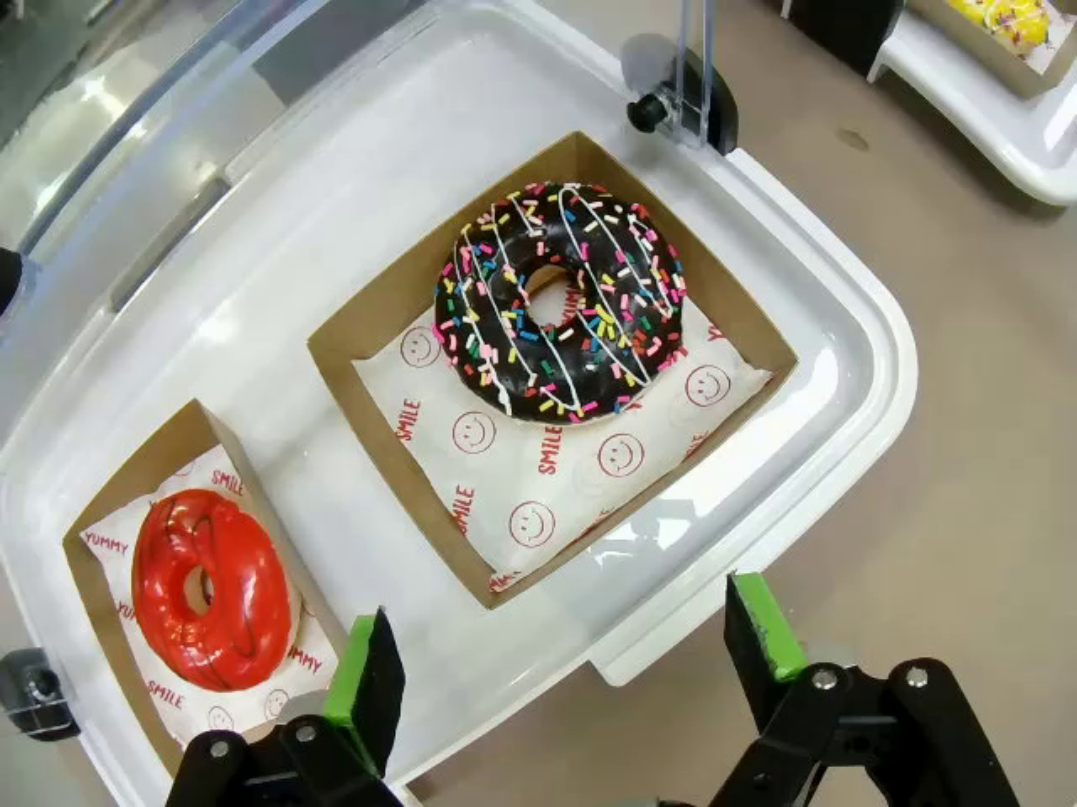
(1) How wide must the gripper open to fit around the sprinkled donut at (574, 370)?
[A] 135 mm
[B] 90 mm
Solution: [B] 90 mm
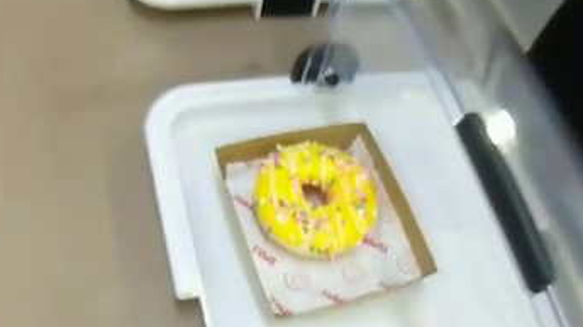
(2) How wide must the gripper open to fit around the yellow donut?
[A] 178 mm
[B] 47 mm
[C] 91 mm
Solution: [C] 91 mm
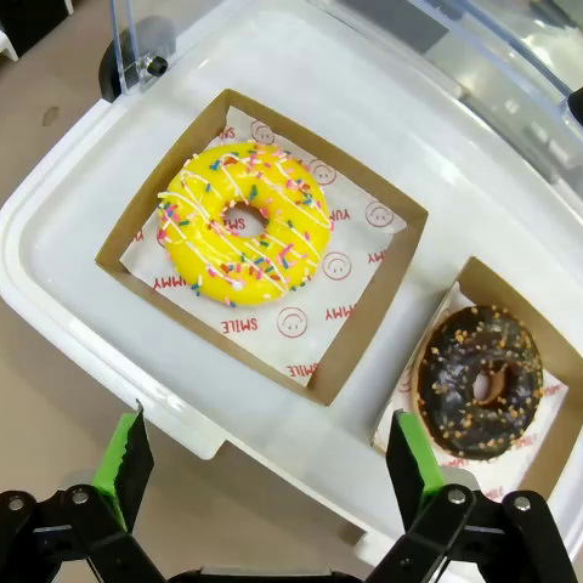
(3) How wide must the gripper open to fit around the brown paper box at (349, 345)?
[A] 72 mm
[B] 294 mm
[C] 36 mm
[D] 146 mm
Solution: [D] 146 mm
